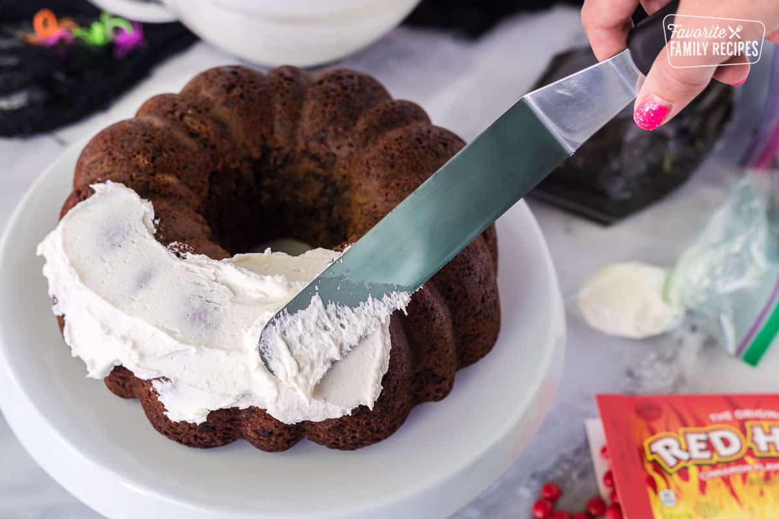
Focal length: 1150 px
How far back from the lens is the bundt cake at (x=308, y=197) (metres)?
Somewhere near 0.693 m.
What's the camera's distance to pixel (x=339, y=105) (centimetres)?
67.8 cm or so.
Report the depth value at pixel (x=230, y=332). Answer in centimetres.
Approximately 56.9 cm.
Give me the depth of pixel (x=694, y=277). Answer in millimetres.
748 mm from the camera.
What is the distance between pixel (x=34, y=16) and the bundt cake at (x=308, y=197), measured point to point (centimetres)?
Roughly 33.5 cm.
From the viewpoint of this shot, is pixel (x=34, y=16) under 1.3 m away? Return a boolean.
True
